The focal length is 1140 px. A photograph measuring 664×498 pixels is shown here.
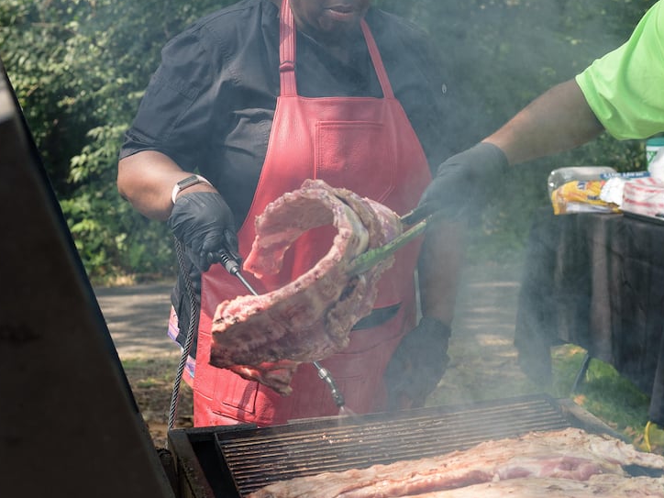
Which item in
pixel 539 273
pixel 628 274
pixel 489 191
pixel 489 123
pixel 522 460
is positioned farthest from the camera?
pixel 489 123

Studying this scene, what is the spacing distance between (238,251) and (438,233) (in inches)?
25.3

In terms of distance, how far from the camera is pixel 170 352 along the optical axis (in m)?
8.62

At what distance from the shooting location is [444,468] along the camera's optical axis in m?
2.65

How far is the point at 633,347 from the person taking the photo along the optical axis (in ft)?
18.5

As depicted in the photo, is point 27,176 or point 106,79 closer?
point 27,176

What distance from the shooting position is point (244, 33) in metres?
3.35

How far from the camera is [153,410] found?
7140 mm

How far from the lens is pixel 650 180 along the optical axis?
5.59 metres

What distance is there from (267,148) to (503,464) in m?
1.18

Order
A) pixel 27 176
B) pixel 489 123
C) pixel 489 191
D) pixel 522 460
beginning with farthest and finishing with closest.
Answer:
pixel 489 123, pixel 489 191, pixel 522 460, pixel 27 176

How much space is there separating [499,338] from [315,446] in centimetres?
578

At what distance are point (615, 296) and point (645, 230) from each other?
56cm

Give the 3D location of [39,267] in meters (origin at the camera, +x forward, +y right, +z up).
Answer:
(1.11, -0.27, -0.02)

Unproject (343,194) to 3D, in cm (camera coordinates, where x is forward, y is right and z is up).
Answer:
(299, 3, 14)

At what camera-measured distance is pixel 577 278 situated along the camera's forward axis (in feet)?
20.9

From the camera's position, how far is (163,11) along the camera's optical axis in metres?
10.8

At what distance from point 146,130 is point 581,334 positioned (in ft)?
12.1

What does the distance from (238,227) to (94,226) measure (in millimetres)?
8943

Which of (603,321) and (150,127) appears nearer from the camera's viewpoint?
(150,127)

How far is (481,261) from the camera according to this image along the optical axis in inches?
461

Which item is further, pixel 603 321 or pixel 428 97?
pixel 603 321

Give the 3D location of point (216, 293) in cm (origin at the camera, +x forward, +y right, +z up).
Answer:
(339, -33, -13)
